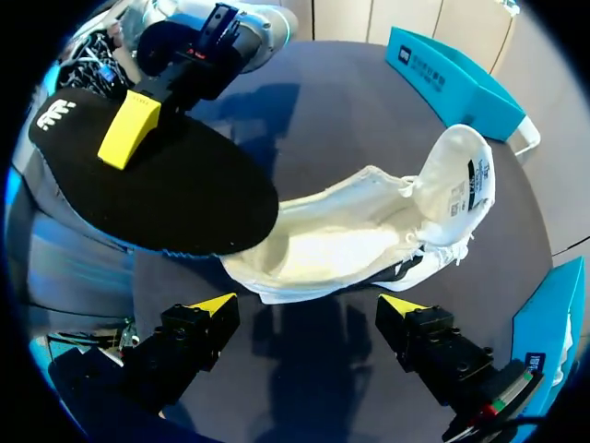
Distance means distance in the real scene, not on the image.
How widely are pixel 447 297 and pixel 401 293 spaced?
0.08m

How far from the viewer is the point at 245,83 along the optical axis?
1.208ft

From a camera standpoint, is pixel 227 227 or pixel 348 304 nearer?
pixel 227 227

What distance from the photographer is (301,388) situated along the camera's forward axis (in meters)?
0.17

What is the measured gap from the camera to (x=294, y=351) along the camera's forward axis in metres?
0.19

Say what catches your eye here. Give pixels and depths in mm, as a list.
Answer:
- shoe (369,235): 213 mm
- insole (157,185): 75 mm

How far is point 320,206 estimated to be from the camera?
0.16 metres

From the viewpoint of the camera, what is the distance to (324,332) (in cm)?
19.6

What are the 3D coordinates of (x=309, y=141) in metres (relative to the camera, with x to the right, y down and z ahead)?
(0.002, -0.134, 0.285)

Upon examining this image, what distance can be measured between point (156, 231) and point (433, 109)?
52.8cm

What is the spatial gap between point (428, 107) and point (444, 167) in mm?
373

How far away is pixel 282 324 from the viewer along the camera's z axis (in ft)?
0.66

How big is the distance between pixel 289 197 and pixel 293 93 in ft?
0.84

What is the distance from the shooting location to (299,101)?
1.072 feet

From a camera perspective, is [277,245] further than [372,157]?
No

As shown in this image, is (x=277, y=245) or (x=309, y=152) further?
(x=309, y=152)

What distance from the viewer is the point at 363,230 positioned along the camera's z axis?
21.3 cm

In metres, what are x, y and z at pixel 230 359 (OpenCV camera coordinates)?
(-0.095, 0.162, 0.184)
